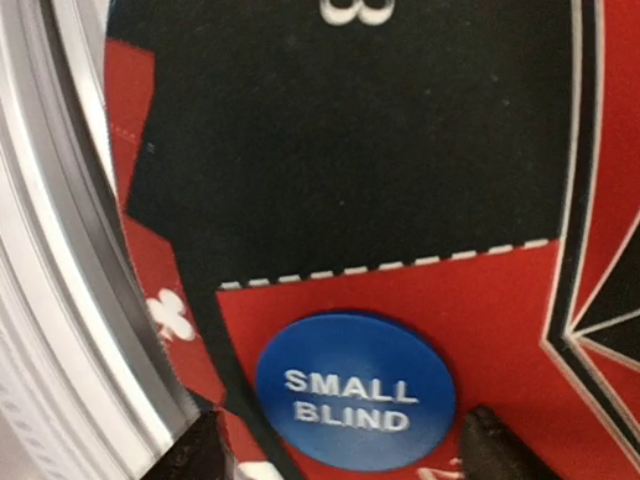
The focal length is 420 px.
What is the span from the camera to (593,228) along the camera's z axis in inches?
2.86

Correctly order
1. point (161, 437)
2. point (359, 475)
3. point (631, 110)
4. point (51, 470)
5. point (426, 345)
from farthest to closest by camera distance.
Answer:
point (51, 470), point (161, 437), point (359, 475), point (426, 345), point (631, 110)

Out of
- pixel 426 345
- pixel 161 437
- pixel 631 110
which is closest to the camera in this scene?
pixel 631 110

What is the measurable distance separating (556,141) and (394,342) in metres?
0.053

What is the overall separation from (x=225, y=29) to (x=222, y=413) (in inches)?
3.99

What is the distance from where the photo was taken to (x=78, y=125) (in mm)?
109

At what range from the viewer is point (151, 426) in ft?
0.428

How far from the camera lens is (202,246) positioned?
9.8 centimetres

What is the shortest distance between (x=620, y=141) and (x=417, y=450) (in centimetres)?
8.5

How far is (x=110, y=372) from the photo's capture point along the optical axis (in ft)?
0.420

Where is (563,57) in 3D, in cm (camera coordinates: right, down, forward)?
(4.6, -3.4, 6.5)

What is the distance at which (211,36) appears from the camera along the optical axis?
0.269 ft

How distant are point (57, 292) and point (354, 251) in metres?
0.104

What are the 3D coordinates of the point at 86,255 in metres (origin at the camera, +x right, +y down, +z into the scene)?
(-0.072, 0.006, 0.117)

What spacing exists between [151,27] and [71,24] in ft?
0.136

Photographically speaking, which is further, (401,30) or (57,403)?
(57,403)

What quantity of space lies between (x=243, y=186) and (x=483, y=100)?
53mm

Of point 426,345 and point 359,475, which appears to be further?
point 359,475

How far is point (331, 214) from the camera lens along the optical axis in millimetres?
87

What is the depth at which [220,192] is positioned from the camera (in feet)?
0.302

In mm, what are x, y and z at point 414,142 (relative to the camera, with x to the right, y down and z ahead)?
(18, -19, 78)

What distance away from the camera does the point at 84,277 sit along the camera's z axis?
0.118m

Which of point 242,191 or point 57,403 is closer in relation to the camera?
point 242,191
